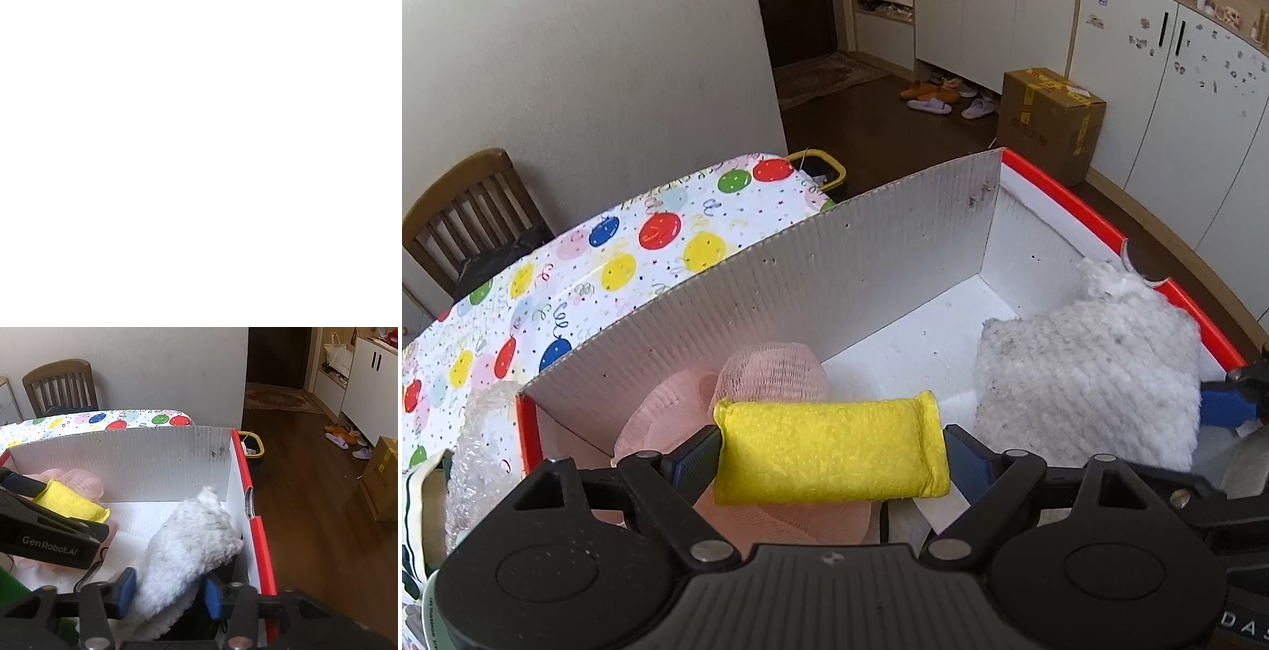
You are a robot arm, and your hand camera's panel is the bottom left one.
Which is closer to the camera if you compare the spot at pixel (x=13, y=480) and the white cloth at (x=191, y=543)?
The white cloth at (x=191, y=543).
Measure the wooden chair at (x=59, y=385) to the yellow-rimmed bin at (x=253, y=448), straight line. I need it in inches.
About 42.7 in.
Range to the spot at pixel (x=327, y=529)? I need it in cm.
About 120.1 cm.
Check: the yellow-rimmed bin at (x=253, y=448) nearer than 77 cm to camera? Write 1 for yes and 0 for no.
0
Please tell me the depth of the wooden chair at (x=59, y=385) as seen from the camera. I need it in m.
About 1.047 m.
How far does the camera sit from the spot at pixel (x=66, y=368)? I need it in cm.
About 95.0 cm.
